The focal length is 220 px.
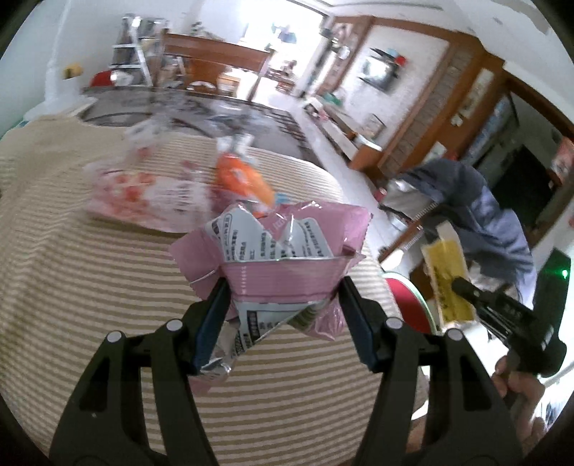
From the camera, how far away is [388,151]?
8.010ft

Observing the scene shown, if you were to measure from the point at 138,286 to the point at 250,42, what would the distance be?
5371 millimetres

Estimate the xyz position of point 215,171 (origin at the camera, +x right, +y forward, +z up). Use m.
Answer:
(-0.116, 0.344, 0.090)

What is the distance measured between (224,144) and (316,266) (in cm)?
29.5

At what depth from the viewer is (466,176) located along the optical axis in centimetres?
50.2

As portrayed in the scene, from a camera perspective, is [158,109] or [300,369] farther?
[158,109]

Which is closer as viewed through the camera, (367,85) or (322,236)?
(322,236)

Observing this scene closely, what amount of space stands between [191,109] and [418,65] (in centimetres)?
303.1

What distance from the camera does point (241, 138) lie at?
14.29 inches

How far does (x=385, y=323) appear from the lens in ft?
0.233

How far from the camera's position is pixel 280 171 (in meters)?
0.420

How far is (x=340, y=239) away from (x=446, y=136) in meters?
2.541

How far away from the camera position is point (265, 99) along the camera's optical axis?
3.376 m

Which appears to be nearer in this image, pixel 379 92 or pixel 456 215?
pixel 456 215

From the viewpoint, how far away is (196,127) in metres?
0.428

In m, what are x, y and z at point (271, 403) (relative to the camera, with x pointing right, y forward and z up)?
(-0.014, 0.156, -0.166)

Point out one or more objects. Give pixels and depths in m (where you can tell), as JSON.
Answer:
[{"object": "orange wrapper", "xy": [240, 179], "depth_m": 0.251}, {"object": "yellow packet", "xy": [447, 280], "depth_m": 0.207}, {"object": "striped tablecloth", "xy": [107, 286], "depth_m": 0.162}, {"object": "bin", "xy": [409, 301], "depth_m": 0.486}, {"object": "pink-printed clear bag", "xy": [143, 193]}]

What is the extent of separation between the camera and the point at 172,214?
8.33 inches
